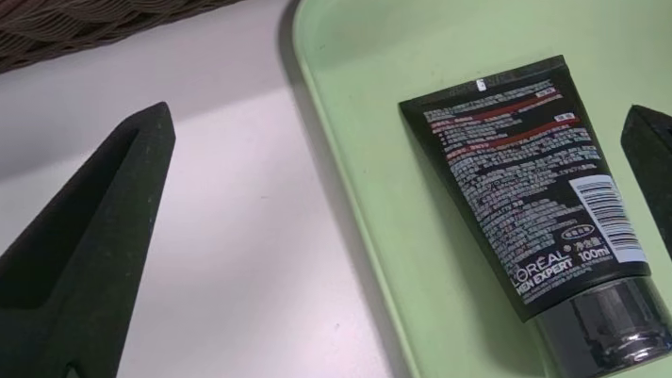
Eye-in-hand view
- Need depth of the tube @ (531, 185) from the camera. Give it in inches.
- Estimated at 9 inches.
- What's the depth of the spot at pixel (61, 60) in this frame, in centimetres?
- That's 28 centimetres.
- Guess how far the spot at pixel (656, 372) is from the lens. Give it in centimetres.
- I'd estimate 24 centimetres.
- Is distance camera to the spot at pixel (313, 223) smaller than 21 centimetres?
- No.
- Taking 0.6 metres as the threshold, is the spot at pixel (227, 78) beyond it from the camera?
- No.
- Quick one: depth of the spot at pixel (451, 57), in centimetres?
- Somewhere near 27 centimetres.
